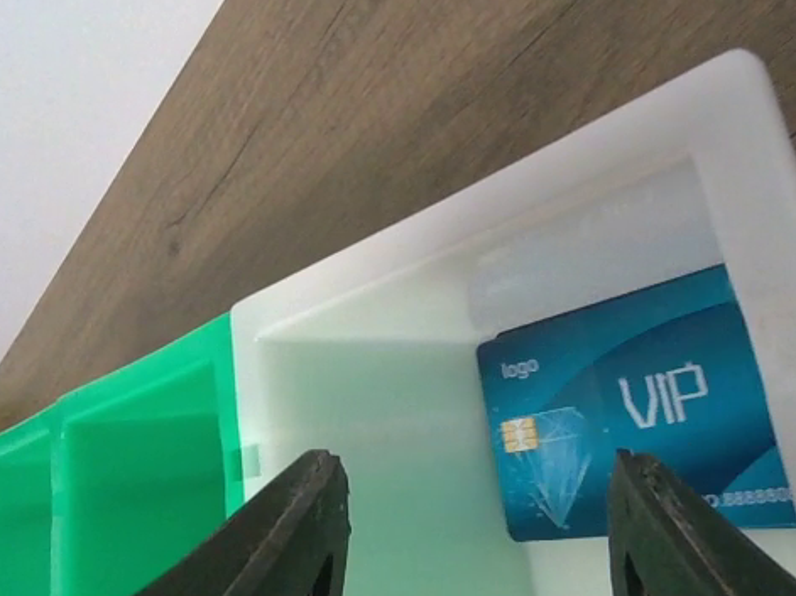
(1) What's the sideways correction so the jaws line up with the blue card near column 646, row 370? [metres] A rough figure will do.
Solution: About 0.04 metres to the right.
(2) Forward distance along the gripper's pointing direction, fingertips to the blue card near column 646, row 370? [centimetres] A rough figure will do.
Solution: Something like 6 centimetres.
